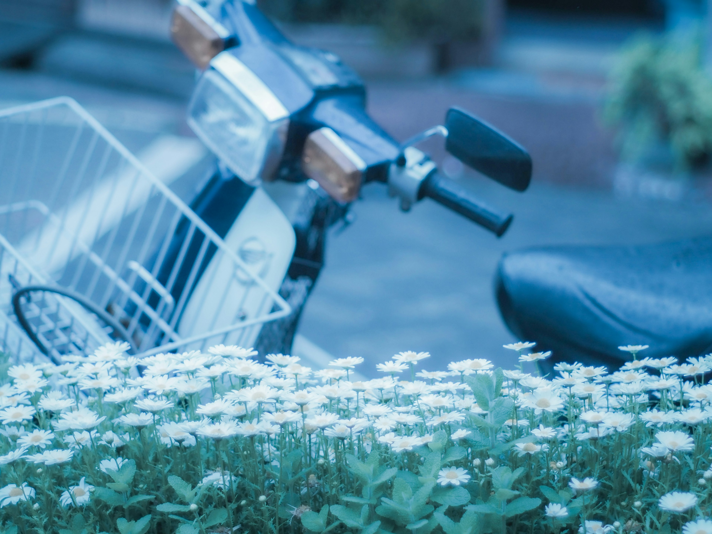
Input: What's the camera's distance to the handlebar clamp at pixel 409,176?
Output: 136.8 centimeters.
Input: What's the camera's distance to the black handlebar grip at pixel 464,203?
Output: 136.5 centimeters.
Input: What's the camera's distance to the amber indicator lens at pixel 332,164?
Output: 133.3 centimeters.
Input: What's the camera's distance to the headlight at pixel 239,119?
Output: 139.1 centimeters.
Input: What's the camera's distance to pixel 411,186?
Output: 136.7 centimeters.
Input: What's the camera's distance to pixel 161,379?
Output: 111.6 centimeters.
